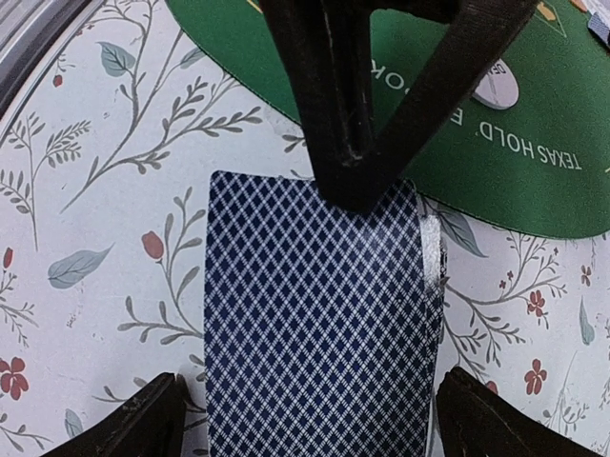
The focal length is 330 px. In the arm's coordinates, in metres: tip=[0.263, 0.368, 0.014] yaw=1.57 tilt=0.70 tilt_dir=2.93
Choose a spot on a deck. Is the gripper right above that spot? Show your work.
Deck: pixel (315, 333)
Where the gripper would land: (310, 392)
Gap right in the image ~ -0.001 m
Gap up in the image ~ 0.020 m
Image right, in the arm's axes = (cos(yaw), sin(yaw)) = (cos(1.57), sin(1.57)) = (0.001, 1.000)
Image up, in the arm's axes = (-sin(yaw), cos(yaw)) = (-1.000, 0.001)
Move = gap right * image right + gap up * image up = -0.001 * (0.001, 1.000) + 0.020 * (-1.000, 0.001) = (-0.020, -0.001) m
Target = tip + move = (0.263, 0.368) + (-0.020, -0.001) = (0.243, 0.367) m
Distance to move = sqrt((-0.020)**2 + (-0.001)**2) = 0.02002 m
Lined up (within 0.02 m)? 0.02002 >= 0.02, so no
